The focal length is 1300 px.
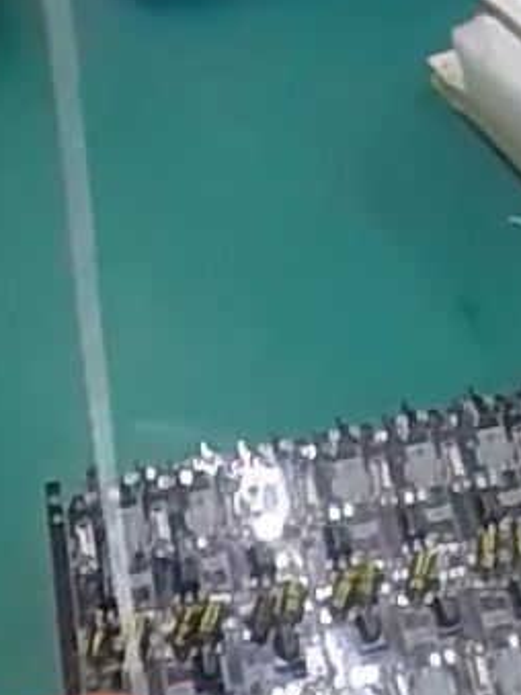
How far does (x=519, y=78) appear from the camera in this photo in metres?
0.397

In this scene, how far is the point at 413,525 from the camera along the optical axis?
0.873 ft

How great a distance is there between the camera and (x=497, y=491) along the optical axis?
0.268 m

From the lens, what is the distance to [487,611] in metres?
0.251

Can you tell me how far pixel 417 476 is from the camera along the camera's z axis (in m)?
0.273

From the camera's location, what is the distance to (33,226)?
507 millimetres

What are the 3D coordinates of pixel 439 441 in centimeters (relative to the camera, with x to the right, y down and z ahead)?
(3.9, 2.0, 27.7)

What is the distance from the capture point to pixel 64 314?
0.507m

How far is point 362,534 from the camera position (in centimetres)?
26.6

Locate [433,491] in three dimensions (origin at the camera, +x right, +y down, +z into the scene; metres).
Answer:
(0.037, 0.030, 0.271)

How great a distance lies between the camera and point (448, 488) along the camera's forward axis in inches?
10.65
